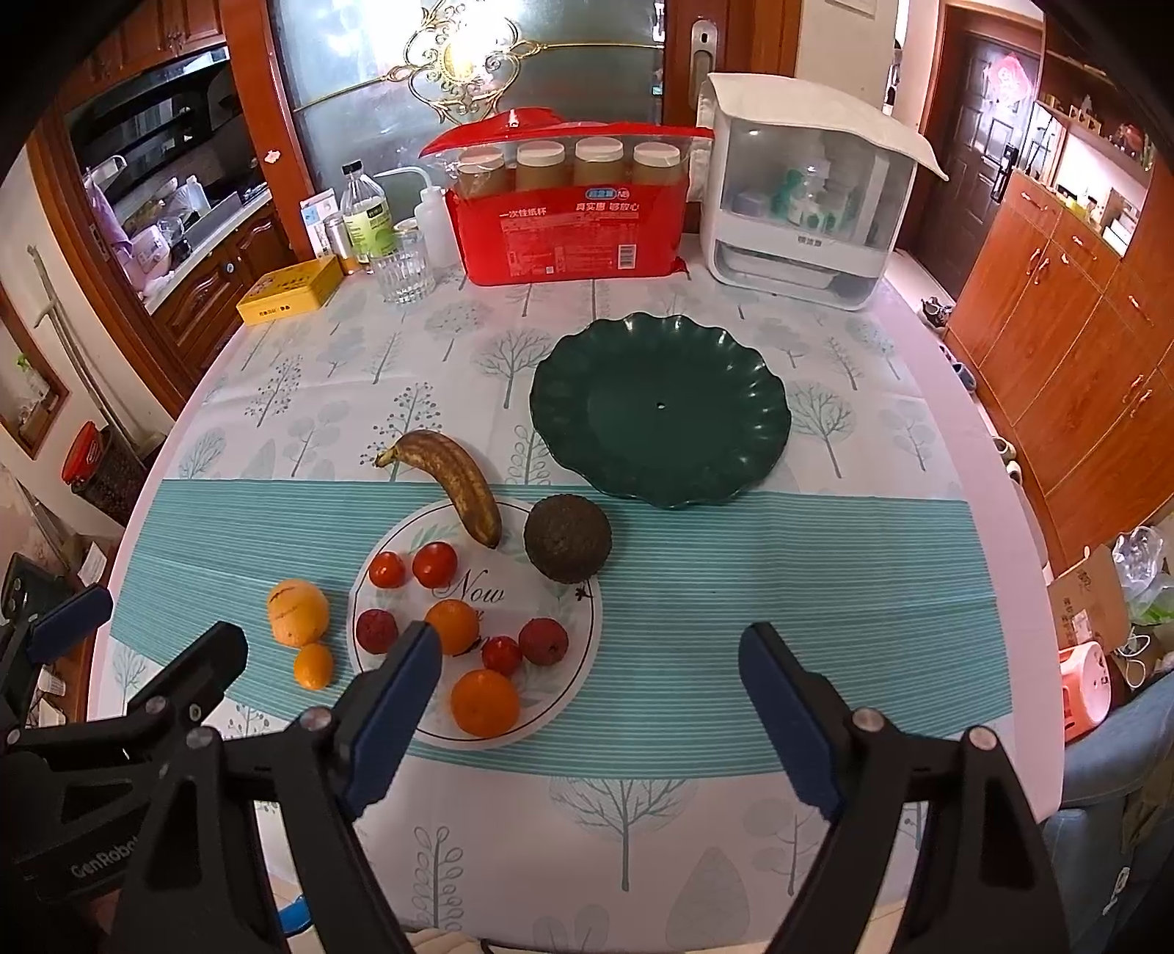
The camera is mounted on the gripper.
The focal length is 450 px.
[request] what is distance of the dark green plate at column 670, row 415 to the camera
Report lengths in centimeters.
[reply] 40.9 cm
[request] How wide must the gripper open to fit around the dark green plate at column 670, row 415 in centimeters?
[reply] 24.1 cm
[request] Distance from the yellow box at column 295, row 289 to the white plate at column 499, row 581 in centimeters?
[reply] 58.4 cm
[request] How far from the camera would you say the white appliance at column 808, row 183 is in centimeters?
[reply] 39.9 cm
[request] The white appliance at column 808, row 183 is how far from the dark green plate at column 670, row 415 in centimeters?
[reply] 37.0 cm
